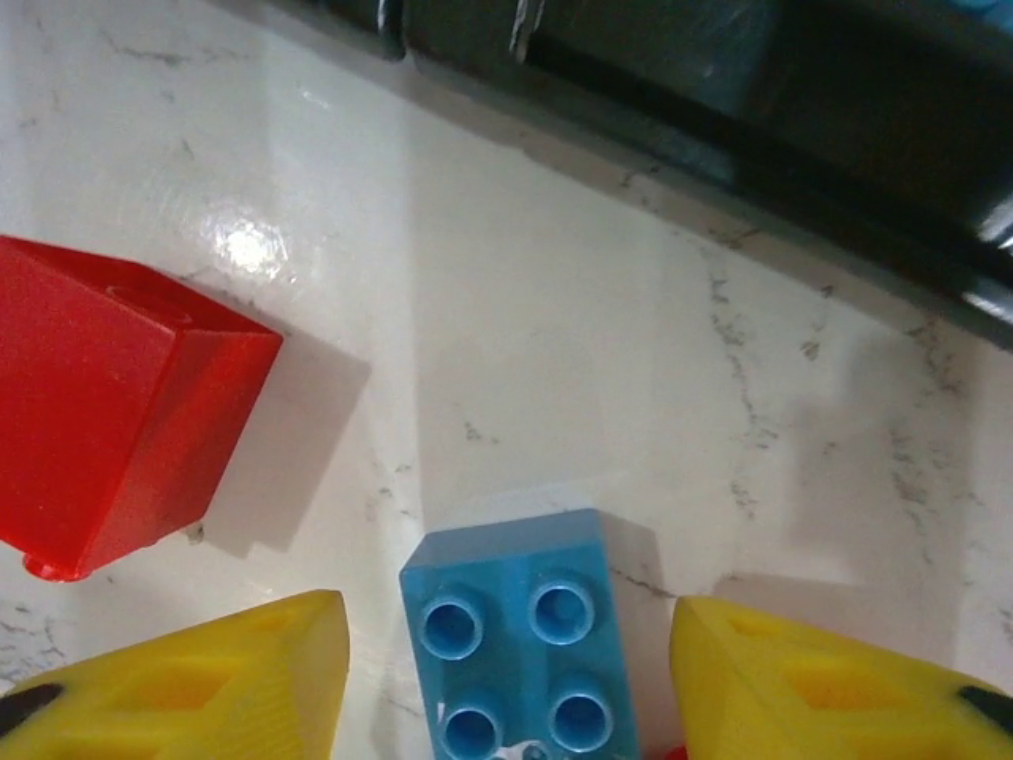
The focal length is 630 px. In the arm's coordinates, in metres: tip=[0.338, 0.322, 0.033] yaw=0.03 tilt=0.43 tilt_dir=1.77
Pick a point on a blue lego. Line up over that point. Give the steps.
Blue lego: pixel (508, 600)
Where the gripper would land: (510, 625)
Gap right in the picture ≈ 0.000 m
Gap up in the picture ≈ 0.004 m
Picture right, in the arm's axes = (cos(yaw), sin(yaw)) = (cos(0.03), sin(0.03)) = (1.000, 0.030)
Picture up, in the arm's axes = (-sin(yaw), cos(yaw)) = (-0.030, 1.000)
Move = gap right × picture right + gap up × picture up = 0.000 × (1.000, 0.030) + 0.004 × (-0.030, 1.000) = (0.000, 0.004) m
New position = tip + move = (0.338, 0.322) + (0.000, 0.004) = (0.338, 0.326) m
Length of the move = √(0.000² + 0.004²) = 0.004 m
Already lined up (within 0.02 m)? 0.004 < 0.02, so yes
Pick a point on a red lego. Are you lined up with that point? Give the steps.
Red lego: pixel (132, 376)
Where the gripper would land: (510, 625)
Gap right in the picture ≈ -0.049 m
Gap up in the picture ≈ 0.037 m
Picture right, in the arm's axes = (cos(yaw), sin(yaw)) = (cos(0.03), sin(0.03)) = (1.000, 0.030)
Picture up, in the arm's axes = (-sin(yaw), cos(yaw)) = (-0.030, 1.000)
Move = gap right × picture right + gap up × picture up = -0.049 × (1.000, 0.030) + 0.037 × (-0.030, 1.000) = (-0.050, 0.036) m
New position = tip + move = (0.338, 0.322) + (-0.050, 0.036) = (0.288, 0.358) m
Length of the move = √((-0.050)² + 0.036²) = 0.062 m
Lined up (within 0.02 m)? 0.062 ≥ 0.02, so no
